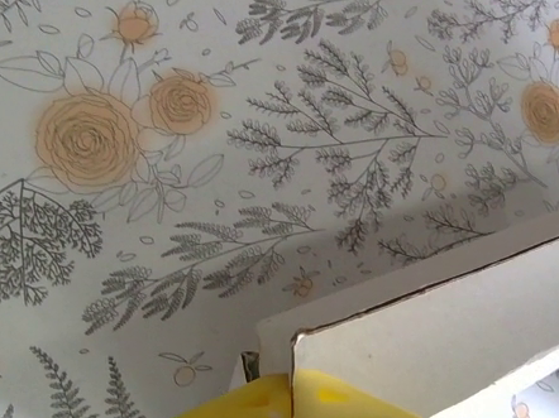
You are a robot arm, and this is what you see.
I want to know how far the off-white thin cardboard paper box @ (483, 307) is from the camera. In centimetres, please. 10.9 centimetres
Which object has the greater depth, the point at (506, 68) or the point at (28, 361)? the point at (506, 68)
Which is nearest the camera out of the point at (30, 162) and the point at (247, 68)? the point at (30, 162)
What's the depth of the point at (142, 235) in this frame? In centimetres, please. 20.3 centimetres
